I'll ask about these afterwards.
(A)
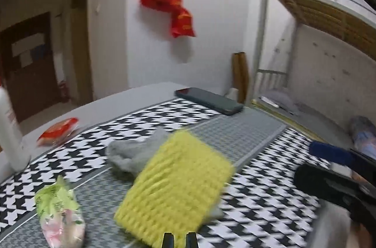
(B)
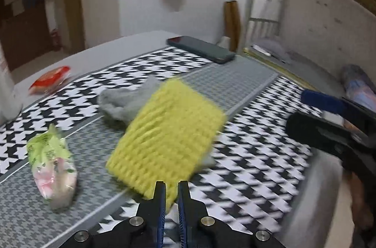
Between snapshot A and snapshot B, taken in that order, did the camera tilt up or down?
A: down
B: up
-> A
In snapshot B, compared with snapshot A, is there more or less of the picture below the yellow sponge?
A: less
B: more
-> B
